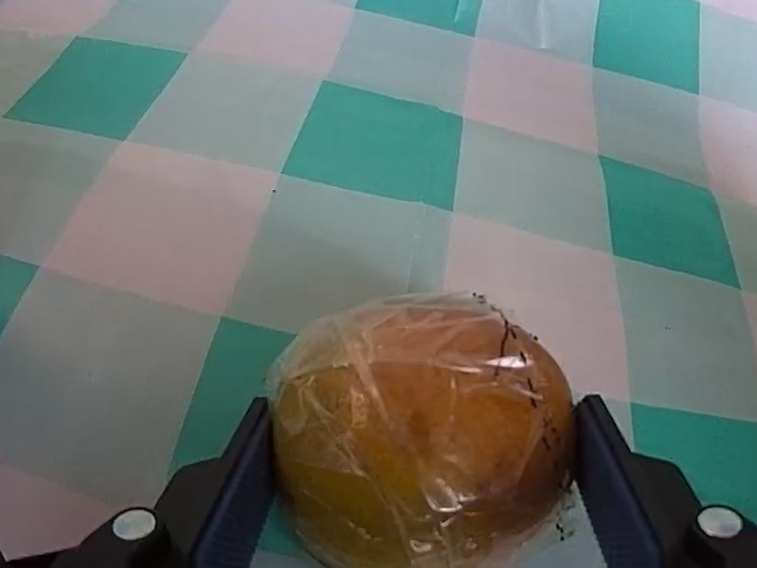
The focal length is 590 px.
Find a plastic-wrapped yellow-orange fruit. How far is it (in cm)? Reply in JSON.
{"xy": [424, 438], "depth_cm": 9.3}
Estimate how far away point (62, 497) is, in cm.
10.5
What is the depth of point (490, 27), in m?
0.262
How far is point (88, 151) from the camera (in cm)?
17.1
